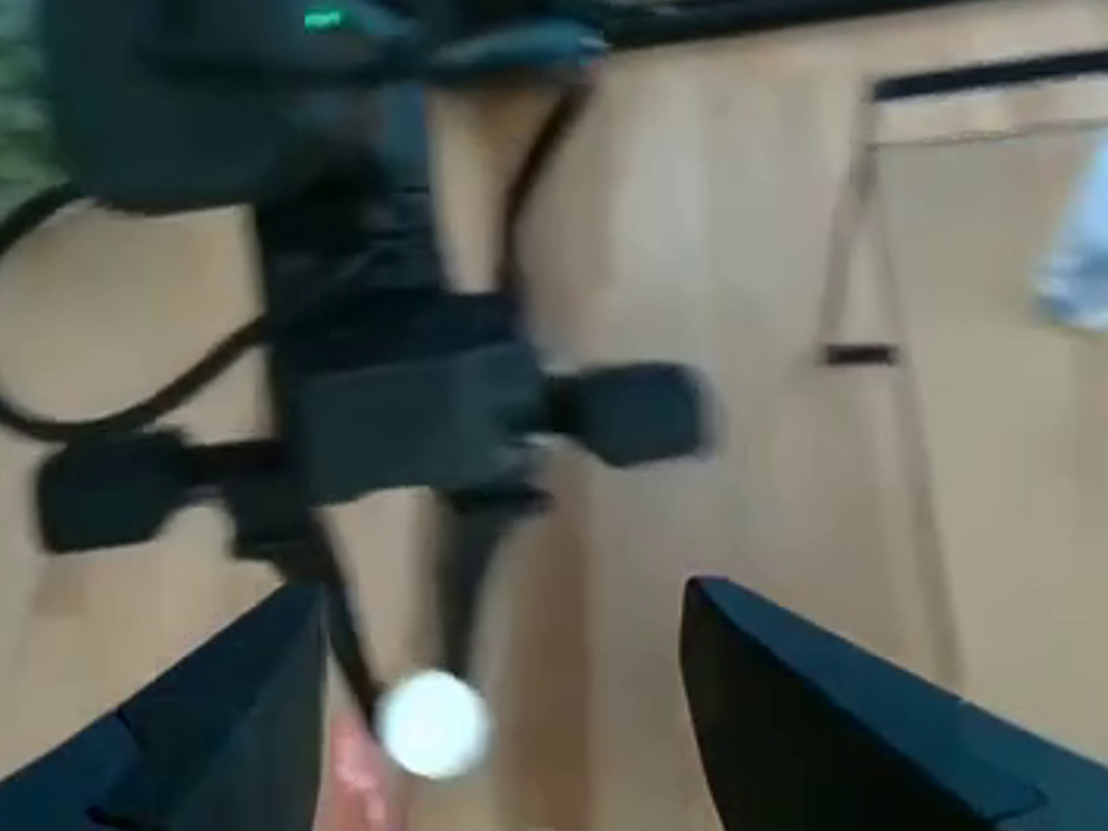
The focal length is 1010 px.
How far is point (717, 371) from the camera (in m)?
0.508
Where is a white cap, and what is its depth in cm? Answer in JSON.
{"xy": [437, 723], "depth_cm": 24.5}
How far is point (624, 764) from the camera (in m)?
0.435
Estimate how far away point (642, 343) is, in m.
0.525
